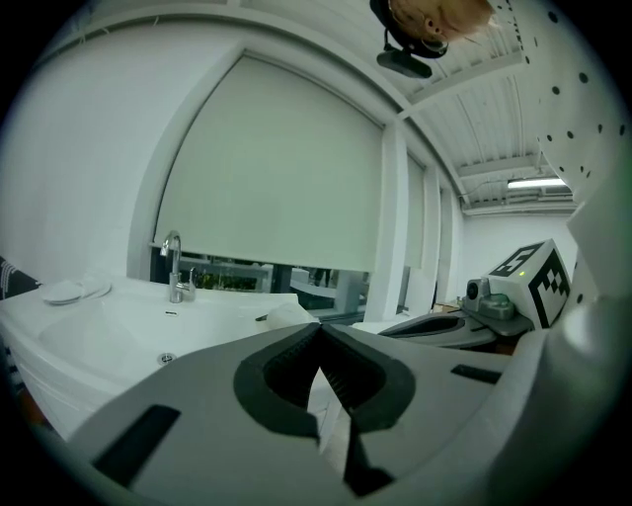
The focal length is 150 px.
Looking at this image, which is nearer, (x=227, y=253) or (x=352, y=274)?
(x=227, y=253)

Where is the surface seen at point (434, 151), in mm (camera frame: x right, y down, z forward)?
(1748, -1484, 1616)

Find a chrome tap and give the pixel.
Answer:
(176, 264)

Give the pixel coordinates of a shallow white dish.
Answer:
[64,292]

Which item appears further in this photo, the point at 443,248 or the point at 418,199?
the point at 443,248

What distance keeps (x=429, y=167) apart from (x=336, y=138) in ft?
5.784

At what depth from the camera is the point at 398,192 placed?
1.178 m

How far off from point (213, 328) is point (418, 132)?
262.2 centimetres

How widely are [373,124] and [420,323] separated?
1859 millimetres

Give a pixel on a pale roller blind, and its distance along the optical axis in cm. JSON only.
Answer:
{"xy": [276, 178], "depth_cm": 81.1}

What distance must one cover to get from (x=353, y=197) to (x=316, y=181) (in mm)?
332

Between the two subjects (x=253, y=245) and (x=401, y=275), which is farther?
(x=401, y=275)

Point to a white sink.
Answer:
(108, 332)

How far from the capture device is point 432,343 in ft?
0.285

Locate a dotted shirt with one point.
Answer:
(582, 108)

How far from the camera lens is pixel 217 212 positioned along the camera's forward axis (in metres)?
0.672

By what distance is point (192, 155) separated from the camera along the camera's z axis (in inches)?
22.33

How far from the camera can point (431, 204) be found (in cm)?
174.4

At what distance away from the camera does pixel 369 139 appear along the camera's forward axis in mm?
1189

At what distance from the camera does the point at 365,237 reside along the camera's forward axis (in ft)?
3.933

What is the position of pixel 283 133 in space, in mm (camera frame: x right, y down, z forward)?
(-208, -758, 801)

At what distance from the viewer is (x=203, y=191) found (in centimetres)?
62.6
